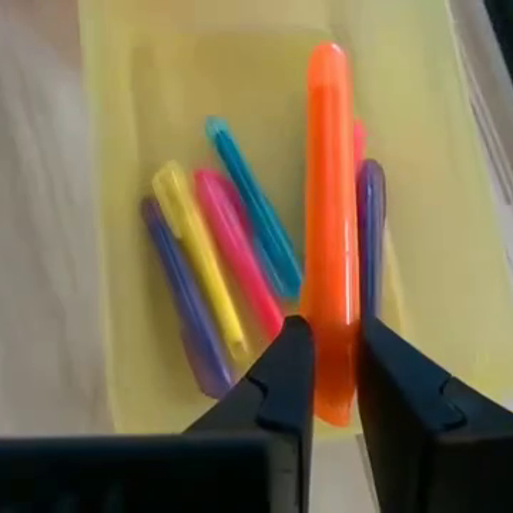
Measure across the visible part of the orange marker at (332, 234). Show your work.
True size ≈ 1.2 cm
Edge pixels: (306, 234), (359, 234)
Size in pixels = 359 − 306 = 53 px
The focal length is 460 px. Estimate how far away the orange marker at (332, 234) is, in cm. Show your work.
Distance from the camera = focal length × true size / size in pixels = 460 × 1.2 / 53 = 10.4 cm
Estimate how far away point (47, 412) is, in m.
0.178
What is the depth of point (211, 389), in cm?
17.7
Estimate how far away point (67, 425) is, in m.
0.178
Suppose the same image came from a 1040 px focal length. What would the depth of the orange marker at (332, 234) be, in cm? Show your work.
Distance from the camera = focal length × true size / size in pixels = 1040 × 1.2 / 53 = 23.5 cm
